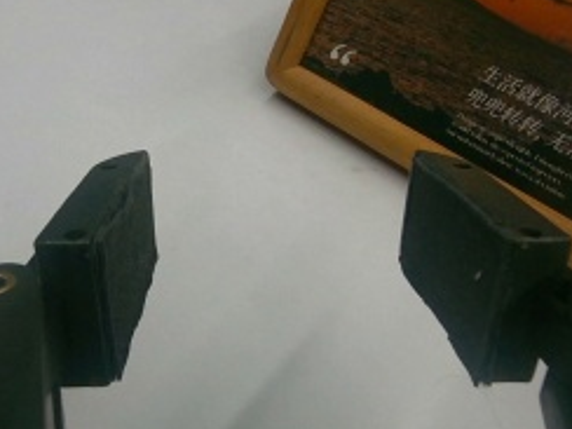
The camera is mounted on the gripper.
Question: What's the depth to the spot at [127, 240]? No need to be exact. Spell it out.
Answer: nine centimetres

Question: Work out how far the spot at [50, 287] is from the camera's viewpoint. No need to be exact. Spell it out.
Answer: seven centimetres

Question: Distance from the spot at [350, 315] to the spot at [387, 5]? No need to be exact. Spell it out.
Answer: twelve centimetres

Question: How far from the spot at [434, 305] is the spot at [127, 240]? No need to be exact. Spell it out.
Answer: six centimetres

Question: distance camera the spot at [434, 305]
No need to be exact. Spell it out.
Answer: ten centimetres

